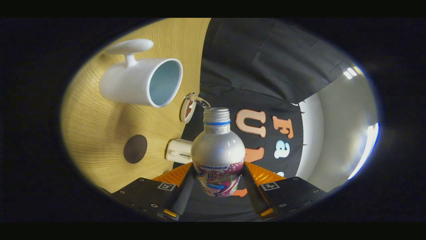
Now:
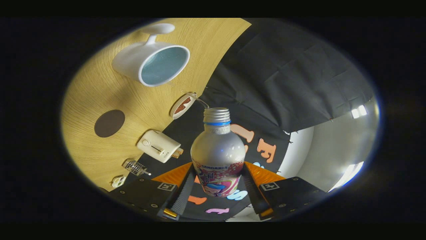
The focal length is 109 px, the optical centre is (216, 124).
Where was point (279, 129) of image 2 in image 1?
[286, 103]
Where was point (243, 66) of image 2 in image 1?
[227, 54]
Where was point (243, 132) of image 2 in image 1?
[253, 115]
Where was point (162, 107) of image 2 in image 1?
[171, 116]
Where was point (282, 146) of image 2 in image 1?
[296, 118]
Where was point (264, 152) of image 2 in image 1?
[282, 129]
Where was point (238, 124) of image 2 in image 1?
[246, 108]
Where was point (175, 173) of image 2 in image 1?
on the gripper
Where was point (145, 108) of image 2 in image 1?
[158, 124]
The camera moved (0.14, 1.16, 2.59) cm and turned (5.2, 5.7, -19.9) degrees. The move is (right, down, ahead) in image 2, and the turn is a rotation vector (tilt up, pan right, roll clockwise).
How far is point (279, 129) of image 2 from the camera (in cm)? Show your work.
In image 1: (286, 103)
Lens distortion: too large to triangulate
Depth by eye ≈ 112.5 cm
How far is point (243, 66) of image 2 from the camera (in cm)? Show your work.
In image 1: (227, 54)
Lens distortion: too large to triangulate
Depth by eye ≈ 66.6 cm
